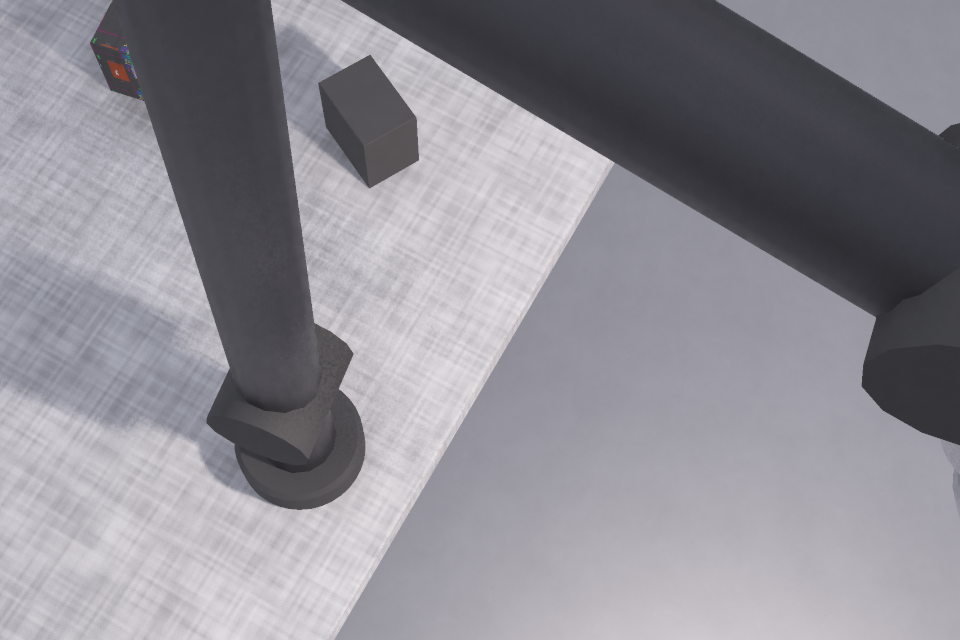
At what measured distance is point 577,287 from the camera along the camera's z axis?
1.924 m

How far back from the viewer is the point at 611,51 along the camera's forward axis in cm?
40.5

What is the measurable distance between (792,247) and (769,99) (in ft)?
0.156

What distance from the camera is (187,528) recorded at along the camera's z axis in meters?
1.083

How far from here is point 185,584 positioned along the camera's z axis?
3.499 ft

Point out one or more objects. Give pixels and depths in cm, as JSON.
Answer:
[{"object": "box", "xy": [369, 121], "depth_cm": 113.7}]

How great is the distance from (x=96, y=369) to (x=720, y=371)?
98.1cm

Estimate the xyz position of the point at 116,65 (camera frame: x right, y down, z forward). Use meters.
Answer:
(-0.307, -0.215, 1.181)

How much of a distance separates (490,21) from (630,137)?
5.4 cm

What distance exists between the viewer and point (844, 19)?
82.45 inches

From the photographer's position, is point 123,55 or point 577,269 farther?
point 577,269

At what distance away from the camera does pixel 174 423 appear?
3.658 ft

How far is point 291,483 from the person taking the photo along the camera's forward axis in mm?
1061

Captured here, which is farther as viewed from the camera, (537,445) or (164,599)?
(537,445)

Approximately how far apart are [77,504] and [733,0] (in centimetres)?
138.0

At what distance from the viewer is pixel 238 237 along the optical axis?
0.668 metres

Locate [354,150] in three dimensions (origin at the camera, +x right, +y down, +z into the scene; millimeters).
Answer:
(-105, -141, 1166)

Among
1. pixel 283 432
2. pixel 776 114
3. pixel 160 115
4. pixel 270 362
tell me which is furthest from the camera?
pixel 283 432
